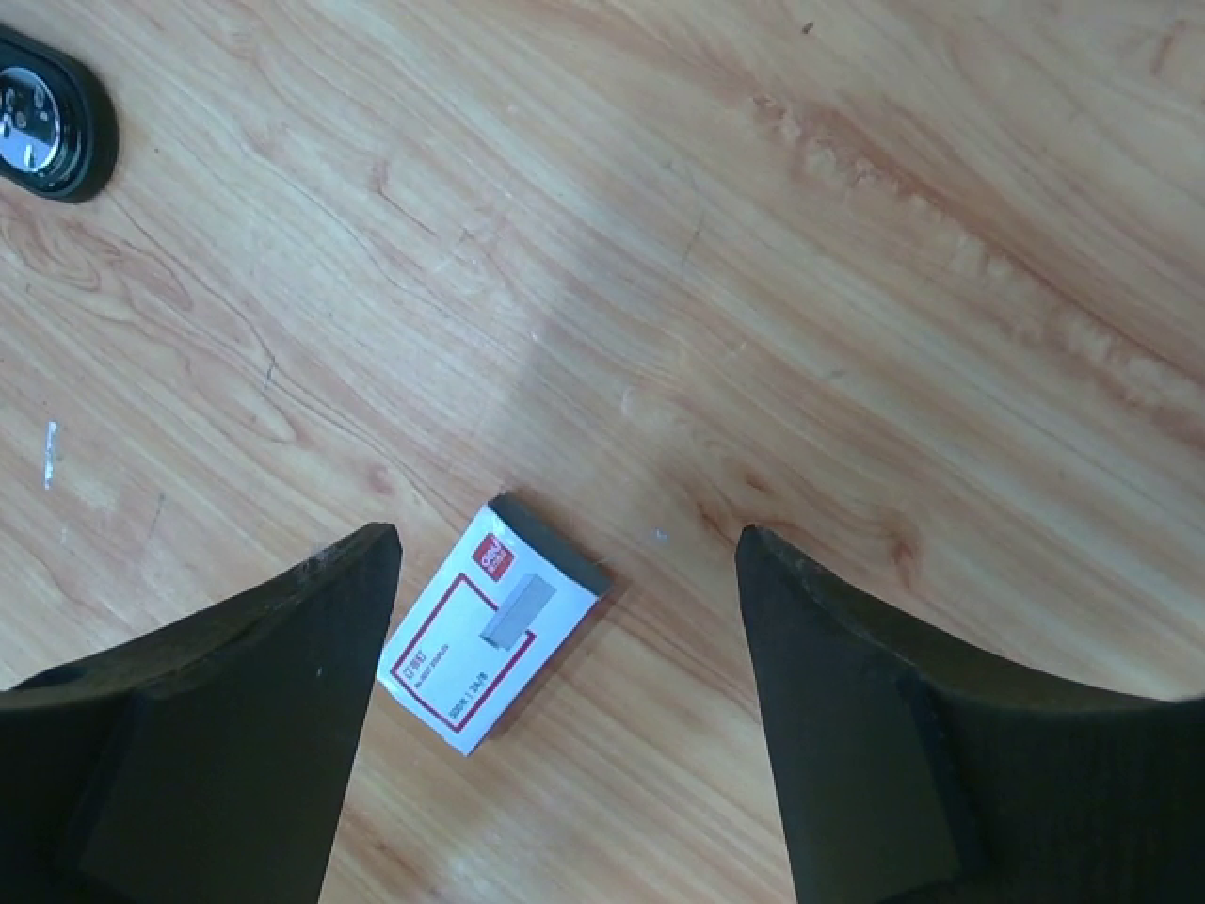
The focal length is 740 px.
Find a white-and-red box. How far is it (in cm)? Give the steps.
Location: (513, 592)
Endpoints: (432, 580), (539, 669)
Span in the image = √((539 - 432)² + (669 - 580)²) = 139 px
True span ≈ 3.8 cm
Depth = focal length · true span / span in the image = 740 · 3.8 / 139 = 20.2 cm
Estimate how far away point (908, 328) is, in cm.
16.0
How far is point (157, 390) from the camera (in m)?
0.233
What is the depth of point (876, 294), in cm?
16.1
